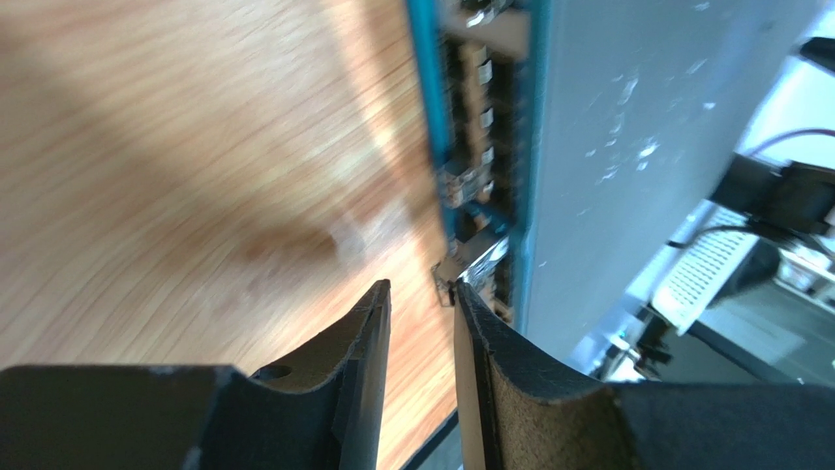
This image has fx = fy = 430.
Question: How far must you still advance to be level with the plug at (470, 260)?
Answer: 9 millimetres

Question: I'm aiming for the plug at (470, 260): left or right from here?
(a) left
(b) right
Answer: b

